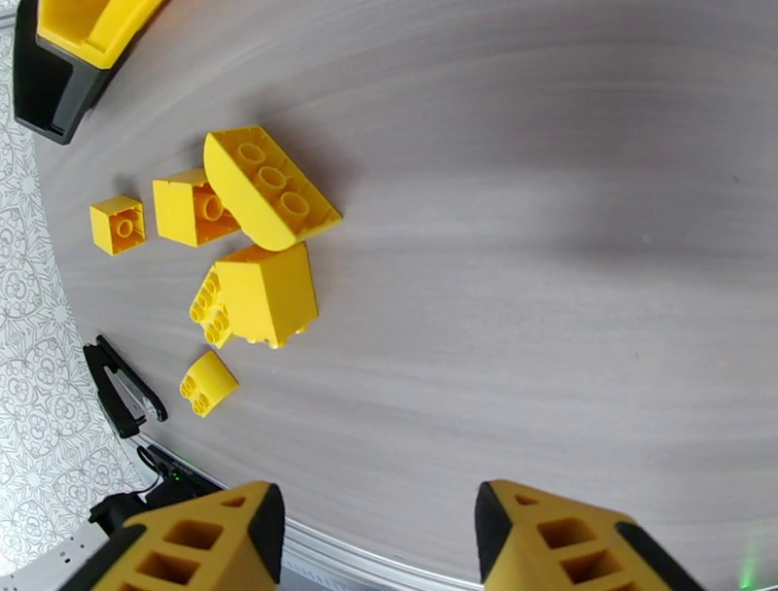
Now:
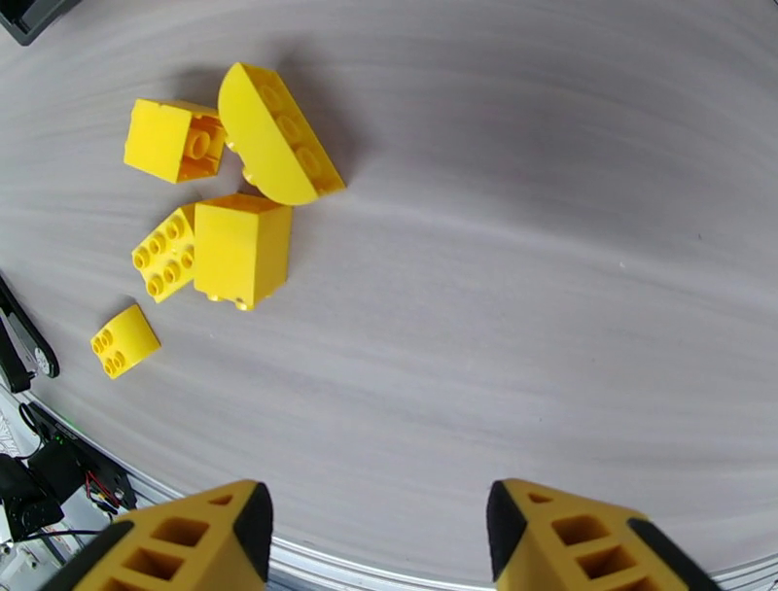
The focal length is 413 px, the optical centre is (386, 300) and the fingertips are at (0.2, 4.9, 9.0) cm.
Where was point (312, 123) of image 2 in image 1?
[299, 164]
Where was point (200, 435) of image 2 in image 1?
[288, 462]
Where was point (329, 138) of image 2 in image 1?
[318, 174]
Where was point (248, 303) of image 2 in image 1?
[275, 343]
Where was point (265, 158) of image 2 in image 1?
[250, 213]
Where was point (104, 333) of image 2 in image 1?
[187, 379]
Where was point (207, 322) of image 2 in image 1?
[268, 359]
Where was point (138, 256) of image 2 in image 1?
[193, 310]
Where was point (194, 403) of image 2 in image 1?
[275, 433]
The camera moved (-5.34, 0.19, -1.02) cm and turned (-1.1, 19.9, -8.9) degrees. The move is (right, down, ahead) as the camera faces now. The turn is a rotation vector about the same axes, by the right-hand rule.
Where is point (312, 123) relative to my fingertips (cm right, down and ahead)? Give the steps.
Same point in image 1: (299, 164)
Lens distortion: small
With the camera's turn undone = (299, 164) rotated by (1.1, -19.9, 8.9) degrees = (157, 109)
Parallax in x = 157 - 312 = -155 px
Pixels from centre = 157 - 386 = -229 px
Depth = (focal length × move right - pixels from centre × move ahead) / parallax = (413 × (-5.34) - (-229) × (-1.02)) / (-155) = (-2205.42 - 233.58) / (-155) = -2439 / (-155) = 15.7 cm
Right of the camera ≈ -3.1 cm
Down from the camera ≈ -7.3 cm
From the fingertips = (right, down, depth) - fingertips = (-3.1, -7.3, 15.7) - (0.2, 4.9, 9.0) = (-3.3, -12.2, 6.7) cm
Between the fingers? no
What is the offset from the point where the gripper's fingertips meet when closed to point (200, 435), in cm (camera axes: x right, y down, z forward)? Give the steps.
Same point in image 1: (288, 462)
Lens distortion: too large to triangulate
Depth by eye ≈ 24.7 cm
Right of the camera ≈ -12.6 cm
Down from the camera ≈ 9.2 cm
From the fingertips = (right, down, depth) - fingertips = (-12.6, 9.2, 24.7) - (0.2, 4.9, 9.0) = (-12.8, 4.3, 15.7) cm
Between the fingers? no
